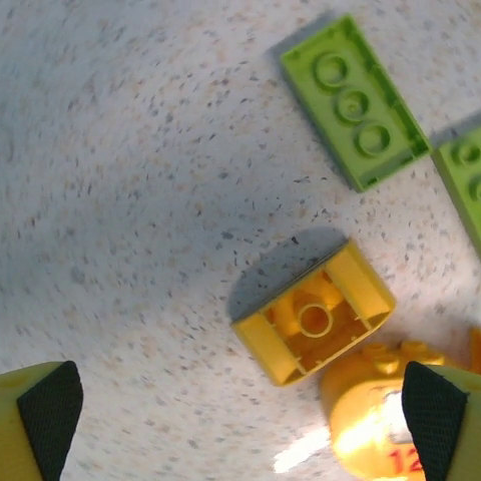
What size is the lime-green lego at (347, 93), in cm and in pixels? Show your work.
Actual size ~ 6.3 cm
Edges: (313, 36), (394, 172)
Apparent size = sqrt((394 - 313)**2 + (172 - 36)**2) = 158 px
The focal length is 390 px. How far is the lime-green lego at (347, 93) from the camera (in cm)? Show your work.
Distance = focal length * actual size / apparent size = 390 * 6.3 / 158 = 15.6 cm
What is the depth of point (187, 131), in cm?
17.2
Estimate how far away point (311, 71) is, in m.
0.16
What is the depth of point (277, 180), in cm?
16.9
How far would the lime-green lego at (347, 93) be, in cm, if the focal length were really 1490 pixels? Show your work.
Distance = focal length * actual size / apparent size = 1490 * 6.3 / 158 = 59.4 cm
